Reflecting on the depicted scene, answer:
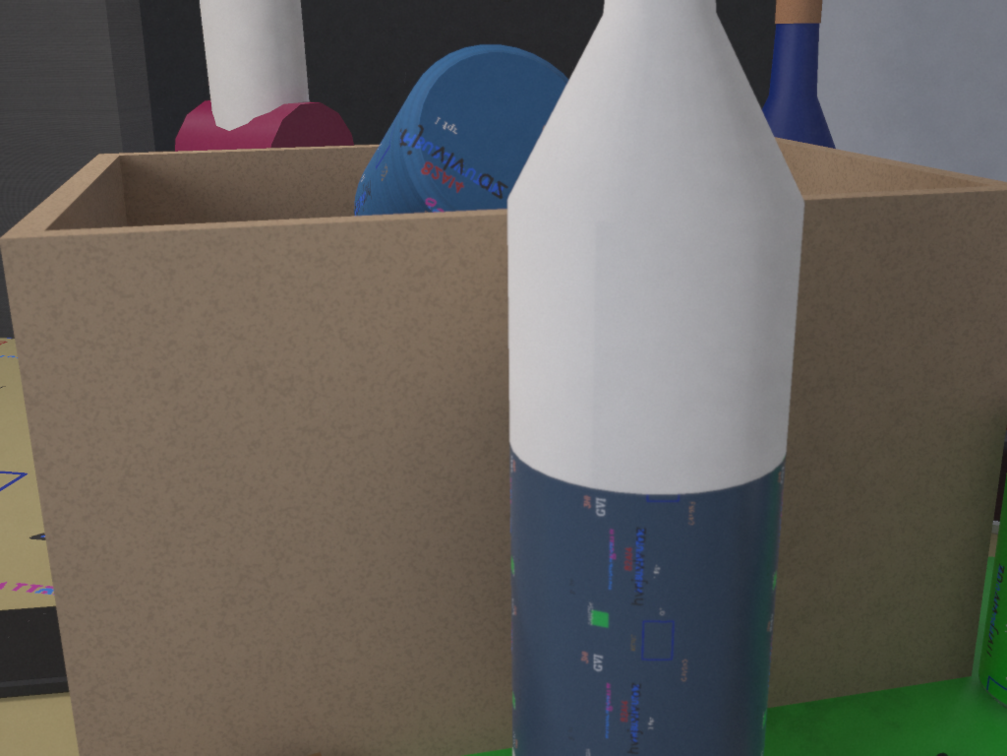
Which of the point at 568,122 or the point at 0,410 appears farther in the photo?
the point at 0,410

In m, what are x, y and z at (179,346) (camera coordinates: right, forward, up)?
(-0.110, 0.366, 0.011)

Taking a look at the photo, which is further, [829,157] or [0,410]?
[0,410]

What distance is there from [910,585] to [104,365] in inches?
13.38

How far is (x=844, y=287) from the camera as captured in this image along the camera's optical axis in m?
0.417

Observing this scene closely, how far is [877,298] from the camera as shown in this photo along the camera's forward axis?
42.1cm

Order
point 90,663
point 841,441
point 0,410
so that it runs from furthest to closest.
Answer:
point 0,410, point 841,441, point 90,663

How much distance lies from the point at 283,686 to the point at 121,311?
0.156 m

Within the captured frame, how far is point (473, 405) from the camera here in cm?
39.6

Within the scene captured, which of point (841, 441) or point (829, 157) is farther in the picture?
point (829, 157)

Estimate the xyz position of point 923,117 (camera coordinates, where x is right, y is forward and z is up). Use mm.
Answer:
(840, 2158, 519)

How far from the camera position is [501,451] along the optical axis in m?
0.404

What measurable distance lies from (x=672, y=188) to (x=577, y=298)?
39mm

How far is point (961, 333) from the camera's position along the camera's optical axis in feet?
1.427

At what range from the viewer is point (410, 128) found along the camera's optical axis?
0.438m

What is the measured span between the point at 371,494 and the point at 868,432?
202mm

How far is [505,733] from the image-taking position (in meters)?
0.442

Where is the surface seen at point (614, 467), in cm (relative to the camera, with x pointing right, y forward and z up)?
(3.2, 30.8, -2.5)

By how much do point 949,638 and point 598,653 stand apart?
23.1 centimetres

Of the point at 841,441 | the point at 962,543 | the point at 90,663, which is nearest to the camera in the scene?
the point at 90,663

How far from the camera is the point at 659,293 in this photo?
0.951 feet

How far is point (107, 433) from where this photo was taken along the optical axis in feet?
1.210

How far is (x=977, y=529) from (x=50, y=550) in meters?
0.373
